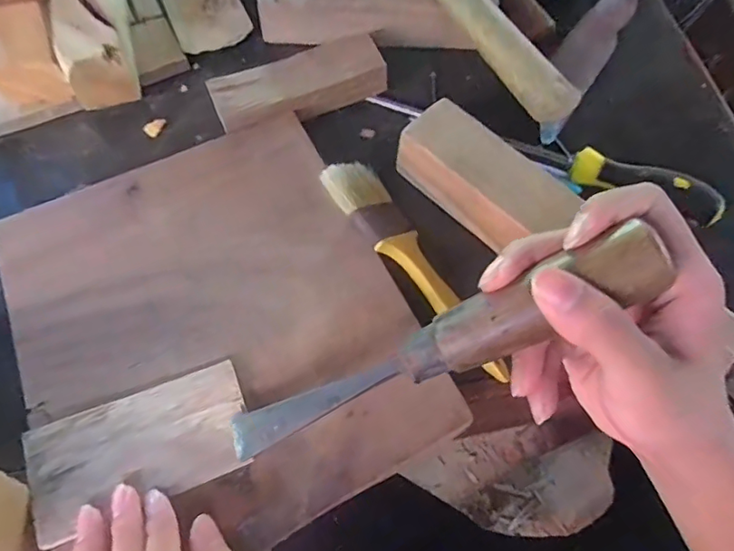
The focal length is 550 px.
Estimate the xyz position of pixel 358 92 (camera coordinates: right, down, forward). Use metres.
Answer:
(-0.007, -0.140, 0.418)

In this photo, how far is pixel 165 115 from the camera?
0.426m

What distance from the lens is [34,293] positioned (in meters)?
0.335

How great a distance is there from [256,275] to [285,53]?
0.220 meters

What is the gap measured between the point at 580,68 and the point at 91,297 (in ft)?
1.274

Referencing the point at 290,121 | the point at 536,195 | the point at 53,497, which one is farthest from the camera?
the point at 290,121

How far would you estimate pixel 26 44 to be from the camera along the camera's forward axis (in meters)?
0.387

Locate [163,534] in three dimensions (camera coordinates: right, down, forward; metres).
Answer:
(-0.098, 0.124, 0.262)

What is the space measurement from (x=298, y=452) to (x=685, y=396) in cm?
18.9

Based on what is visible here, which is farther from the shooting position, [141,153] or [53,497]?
[141,153]

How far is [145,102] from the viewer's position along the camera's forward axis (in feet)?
1.408

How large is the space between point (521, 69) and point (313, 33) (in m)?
0.174

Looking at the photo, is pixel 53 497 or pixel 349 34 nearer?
pixel 53 497

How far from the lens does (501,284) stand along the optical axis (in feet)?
0.767

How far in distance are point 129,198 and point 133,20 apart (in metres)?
0.184

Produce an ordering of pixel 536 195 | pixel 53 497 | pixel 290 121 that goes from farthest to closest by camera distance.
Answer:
pixel 290 121 > pixel 536 195 > pixel 53 497

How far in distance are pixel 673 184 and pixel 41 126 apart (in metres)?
0.462

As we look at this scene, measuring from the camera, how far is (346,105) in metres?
0.421

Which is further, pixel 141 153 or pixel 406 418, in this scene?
pixel 141 153

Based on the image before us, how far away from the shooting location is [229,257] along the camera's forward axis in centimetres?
33.8

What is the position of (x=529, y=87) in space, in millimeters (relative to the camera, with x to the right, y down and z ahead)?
(107, -124, 359)

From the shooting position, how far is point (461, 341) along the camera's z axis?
238 millimetres

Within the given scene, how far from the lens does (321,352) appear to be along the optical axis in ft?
1.062
